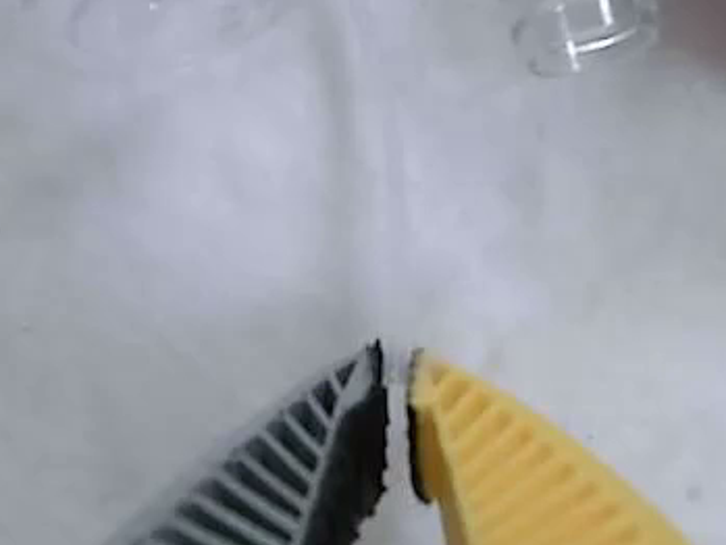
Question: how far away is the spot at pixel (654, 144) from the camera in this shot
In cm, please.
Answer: In this image, the depth of the spot at pixel (654, 144) is roughly 17.1 centimeters.

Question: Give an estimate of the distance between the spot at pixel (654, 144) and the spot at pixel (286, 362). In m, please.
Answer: A string stretched from the spot at pixel (654, 144) to the spot at pixel (286, 362) would measure 0.080 meters.

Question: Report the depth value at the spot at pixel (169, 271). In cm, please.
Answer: Along the camera's viewing axis, the spot at pixel (169, 271) is 18.4 centimeters out.

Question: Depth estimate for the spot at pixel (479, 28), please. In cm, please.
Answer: Relative to the camera, the spot at pixel (479, 28) sits at a depth of 17.6 centimeters.

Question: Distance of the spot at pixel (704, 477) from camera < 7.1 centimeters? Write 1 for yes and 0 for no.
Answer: 0

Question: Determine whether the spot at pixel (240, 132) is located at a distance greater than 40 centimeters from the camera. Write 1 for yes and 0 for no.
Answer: 0

